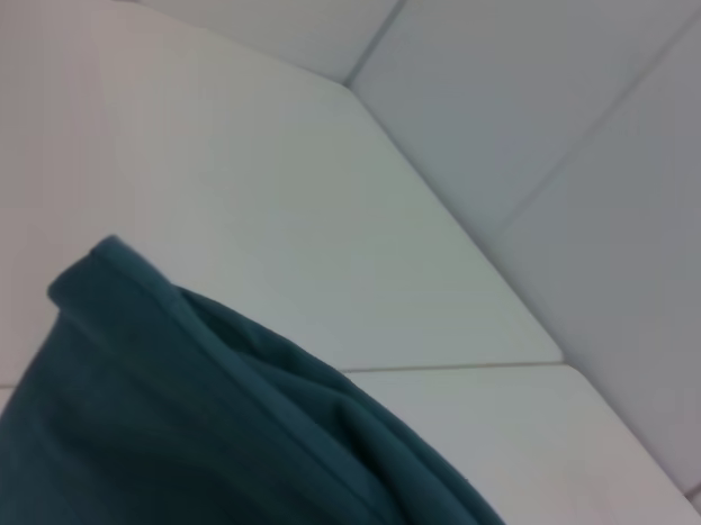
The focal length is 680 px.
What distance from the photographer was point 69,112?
597 millimetres

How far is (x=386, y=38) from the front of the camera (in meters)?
1.088

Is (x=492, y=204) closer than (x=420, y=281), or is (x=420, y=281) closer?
(x=420, y=281)

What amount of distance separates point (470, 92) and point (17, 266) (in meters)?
0.710

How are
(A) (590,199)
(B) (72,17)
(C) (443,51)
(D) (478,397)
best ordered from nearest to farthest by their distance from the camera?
(D) (478,397) → (B) (72,17) → (A) (590,199) → (C) (443,51)

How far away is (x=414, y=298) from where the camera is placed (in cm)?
71.8

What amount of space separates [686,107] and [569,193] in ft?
0.527

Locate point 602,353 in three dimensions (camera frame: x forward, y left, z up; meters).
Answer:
(0.820, -0.298, -0.108)

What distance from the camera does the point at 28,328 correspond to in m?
0.399

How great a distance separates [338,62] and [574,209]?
450mm

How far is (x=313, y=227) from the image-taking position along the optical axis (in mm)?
701

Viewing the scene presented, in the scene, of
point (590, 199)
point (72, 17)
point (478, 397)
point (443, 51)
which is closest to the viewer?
point (478, 397)

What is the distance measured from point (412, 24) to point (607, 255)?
47.1 centimetres

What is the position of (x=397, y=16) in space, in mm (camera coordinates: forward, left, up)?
(1071, -73, 382)

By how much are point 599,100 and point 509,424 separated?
437 mm

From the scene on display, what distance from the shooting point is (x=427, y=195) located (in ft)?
3.221

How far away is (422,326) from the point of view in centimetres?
68.1

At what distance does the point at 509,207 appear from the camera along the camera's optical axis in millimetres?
927

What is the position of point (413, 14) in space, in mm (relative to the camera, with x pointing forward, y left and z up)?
(1051, -95, 378)

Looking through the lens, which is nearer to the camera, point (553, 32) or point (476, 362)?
point (476, 362)

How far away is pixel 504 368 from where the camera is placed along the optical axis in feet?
2.361

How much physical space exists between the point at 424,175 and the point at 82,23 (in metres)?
0.505

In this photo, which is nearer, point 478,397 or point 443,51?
point 478,397
